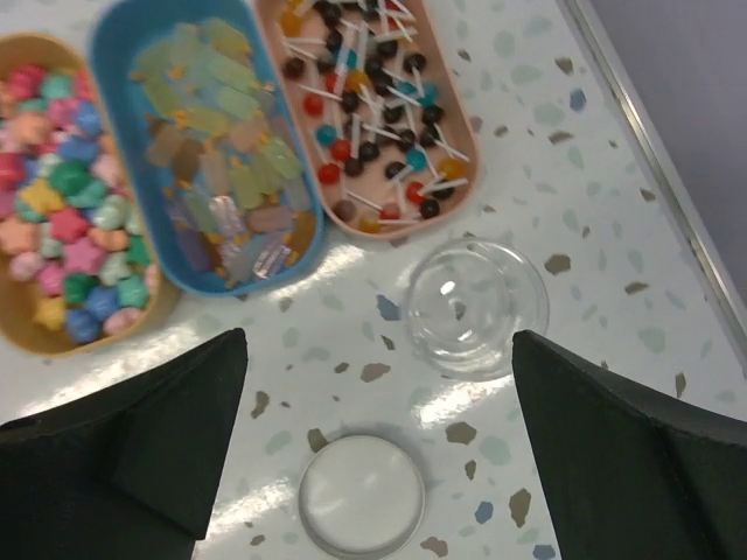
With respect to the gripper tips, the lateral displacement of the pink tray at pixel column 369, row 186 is 0.008 m left.
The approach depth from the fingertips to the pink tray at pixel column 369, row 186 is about 0.171 m.
